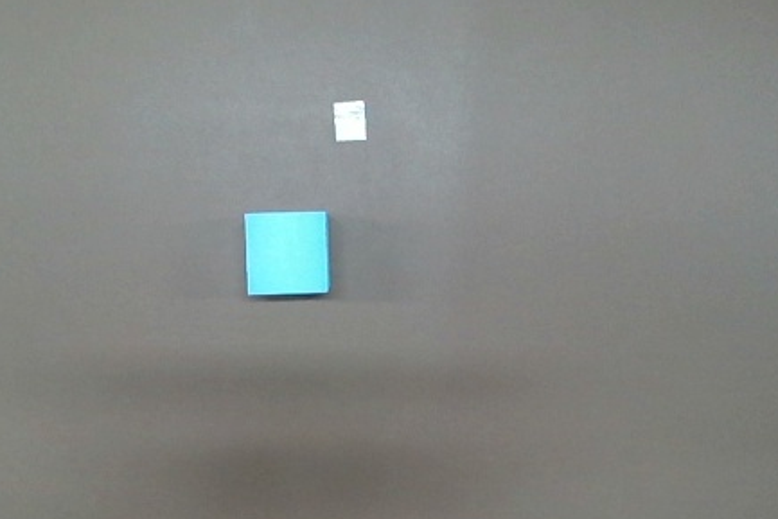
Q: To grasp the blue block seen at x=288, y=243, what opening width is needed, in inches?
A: about 2.4 in
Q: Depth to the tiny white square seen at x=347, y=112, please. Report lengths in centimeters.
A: about 55.4 cm
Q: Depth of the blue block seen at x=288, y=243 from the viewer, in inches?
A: about 20.4 in
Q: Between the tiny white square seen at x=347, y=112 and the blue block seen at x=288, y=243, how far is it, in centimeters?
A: about 12.4 cm
